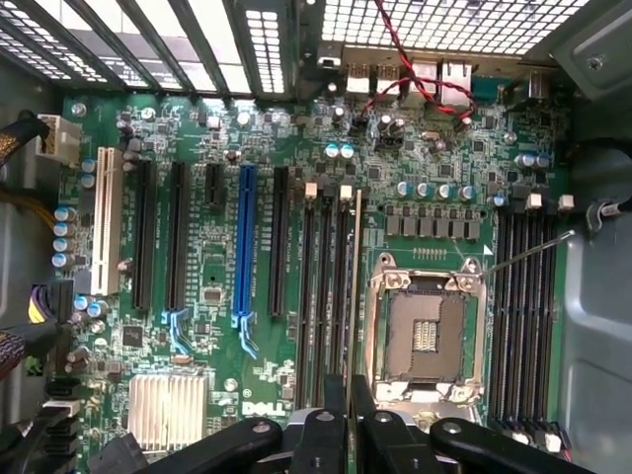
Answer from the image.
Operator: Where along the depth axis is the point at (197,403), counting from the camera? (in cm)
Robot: 23.7 centimetres
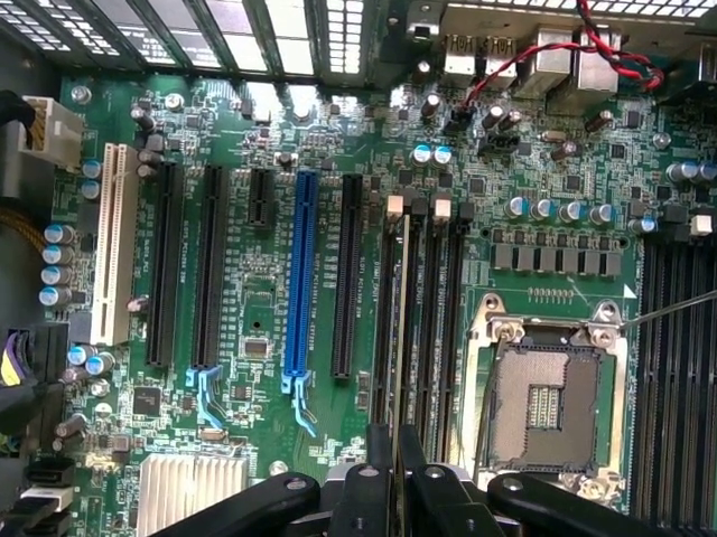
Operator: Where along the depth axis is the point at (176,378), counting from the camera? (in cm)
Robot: 20.0 centimetres
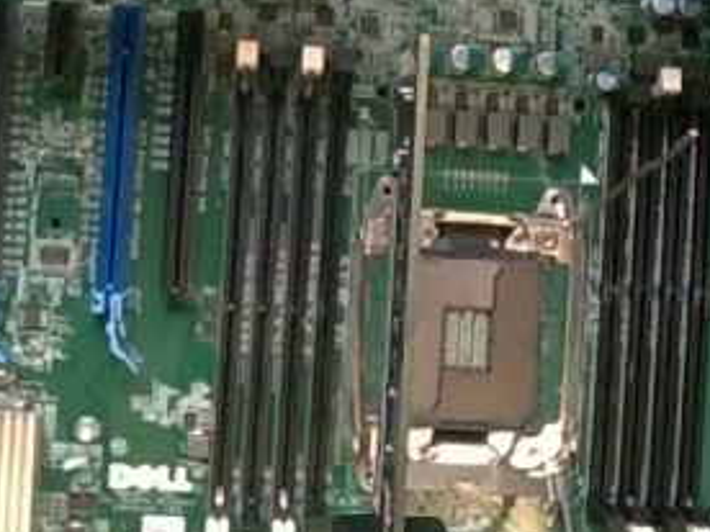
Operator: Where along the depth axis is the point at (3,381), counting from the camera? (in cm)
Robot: 32.2 centimetres
